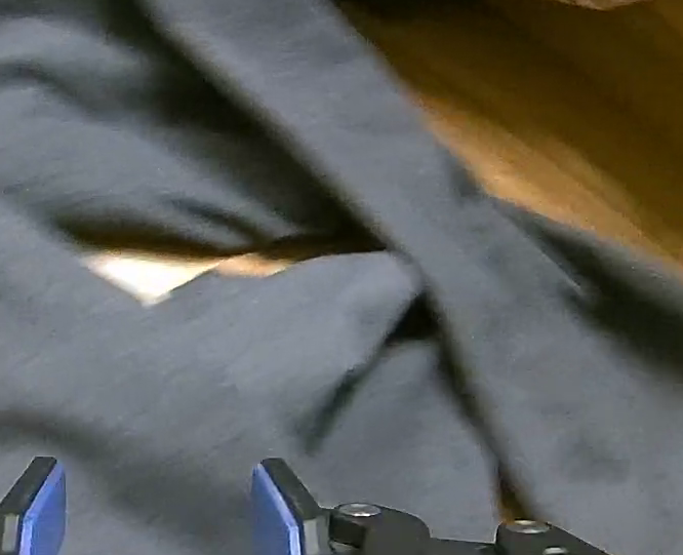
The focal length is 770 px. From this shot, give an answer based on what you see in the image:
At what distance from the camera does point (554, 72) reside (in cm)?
48.8

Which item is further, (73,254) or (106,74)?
(106,74)

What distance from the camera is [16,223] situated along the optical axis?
0.21 metres

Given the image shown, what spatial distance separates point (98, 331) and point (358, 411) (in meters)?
0.10

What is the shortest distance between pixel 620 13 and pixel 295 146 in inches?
11.62

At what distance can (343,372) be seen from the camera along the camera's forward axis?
237mm

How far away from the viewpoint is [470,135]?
0.41 metres

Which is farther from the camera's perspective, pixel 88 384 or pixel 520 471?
pixel 520 471

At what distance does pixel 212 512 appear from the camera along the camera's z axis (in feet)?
0.68

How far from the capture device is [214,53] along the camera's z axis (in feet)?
0.92

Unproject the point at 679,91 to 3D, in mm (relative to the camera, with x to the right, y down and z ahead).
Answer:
(242, -125, 489)

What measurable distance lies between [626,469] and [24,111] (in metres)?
0.29

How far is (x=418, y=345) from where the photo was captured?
0.29 metres

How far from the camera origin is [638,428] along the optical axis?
340 mm

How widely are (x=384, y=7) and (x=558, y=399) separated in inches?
9.35

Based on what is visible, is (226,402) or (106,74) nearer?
(226,402)

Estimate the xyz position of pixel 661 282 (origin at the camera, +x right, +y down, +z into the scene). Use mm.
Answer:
(159, 2, 354)

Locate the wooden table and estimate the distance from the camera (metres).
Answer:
(633, 128), 0.512 metres
